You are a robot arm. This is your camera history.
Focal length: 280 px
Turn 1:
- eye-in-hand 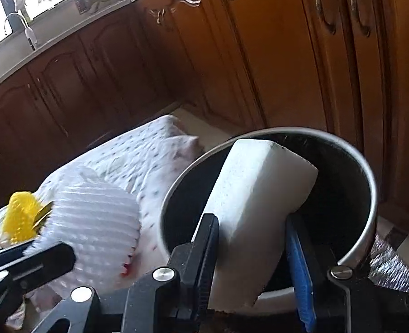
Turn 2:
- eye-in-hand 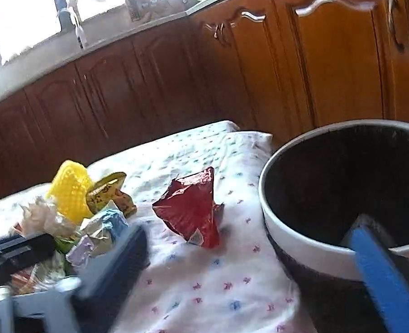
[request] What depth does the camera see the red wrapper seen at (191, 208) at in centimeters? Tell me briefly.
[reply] Looks like 24.1 cm.
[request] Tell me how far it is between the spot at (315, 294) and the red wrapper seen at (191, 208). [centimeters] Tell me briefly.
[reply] roughly 12.7 cm
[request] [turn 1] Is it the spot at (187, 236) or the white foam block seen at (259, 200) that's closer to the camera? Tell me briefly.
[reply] the white foam block seen at (259, 200)
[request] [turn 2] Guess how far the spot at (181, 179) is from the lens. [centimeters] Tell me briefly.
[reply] Around 27.3 cm.
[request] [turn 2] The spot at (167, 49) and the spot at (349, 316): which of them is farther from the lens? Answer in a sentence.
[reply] The spot at (167, 49) is further.
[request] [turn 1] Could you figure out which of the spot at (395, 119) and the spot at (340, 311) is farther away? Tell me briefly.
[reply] Looks like the spot at (395, 119).
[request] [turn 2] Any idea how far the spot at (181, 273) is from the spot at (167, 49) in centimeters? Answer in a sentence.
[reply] They're about 152.8 cm apart.
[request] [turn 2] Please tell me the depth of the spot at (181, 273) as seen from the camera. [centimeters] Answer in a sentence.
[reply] The depth is 23.2 cm.
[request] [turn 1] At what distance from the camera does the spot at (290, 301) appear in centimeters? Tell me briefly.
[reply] Looks like 16.8 cm.
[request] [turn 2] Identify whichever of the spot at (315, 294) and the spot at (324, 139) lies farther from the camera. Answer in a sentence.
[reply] The spot at (324, 139) is farther.
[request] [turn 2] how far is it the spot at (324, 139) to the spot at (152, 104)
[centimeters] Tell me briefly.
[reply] 144.6 cm or so.
